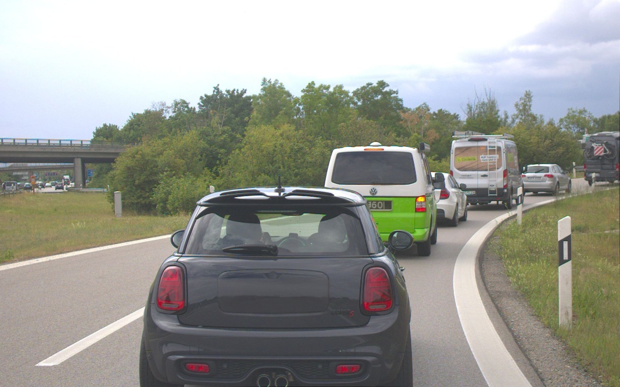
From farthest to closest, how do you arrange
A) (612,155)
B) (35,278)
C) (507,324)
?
(612,155) > (35,278) > (507,324)

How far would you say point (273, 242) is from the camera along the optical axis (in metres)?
8.28

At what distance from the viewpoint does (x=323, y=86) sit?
7106 cm

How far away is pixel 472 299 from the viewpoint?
1317 cm

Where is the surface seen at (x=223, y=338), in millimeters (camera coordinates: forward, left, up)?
(6657, 506, -889)

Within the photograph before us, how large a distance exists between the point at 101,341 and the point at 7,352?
896 mm

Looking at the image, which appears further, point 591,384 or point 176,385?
point 591,384

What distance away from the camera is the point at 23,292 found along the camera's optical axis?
13884mm

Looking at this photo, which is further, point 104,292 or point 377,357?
point 104,292

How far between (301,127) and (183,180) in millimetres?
11717

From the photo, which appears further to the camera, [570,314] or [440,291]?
[440,291]

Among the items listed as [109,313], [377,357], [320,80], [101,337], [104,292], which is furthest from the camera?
[320,80]

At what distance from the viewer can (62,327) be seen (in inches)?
426

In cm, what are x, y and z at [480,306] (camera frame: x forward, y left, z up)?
(1255, -196, -132)

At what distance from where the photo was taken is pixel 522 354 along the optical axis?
9.26 m

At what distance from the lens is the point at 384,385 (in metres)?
6.56

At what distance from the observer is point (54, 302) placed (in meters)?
12.9

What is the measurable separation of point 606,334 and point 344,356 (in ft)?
15.0

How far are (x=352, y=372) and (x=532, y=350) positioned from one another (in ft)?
12.5

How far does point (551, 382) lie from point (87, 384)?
349 cm

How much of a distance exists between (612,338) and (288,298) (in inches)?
182

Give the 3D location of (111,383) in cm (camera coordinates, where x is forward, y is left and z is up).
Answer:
(793, 141, -139)

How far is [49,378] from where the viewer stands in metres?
8.24
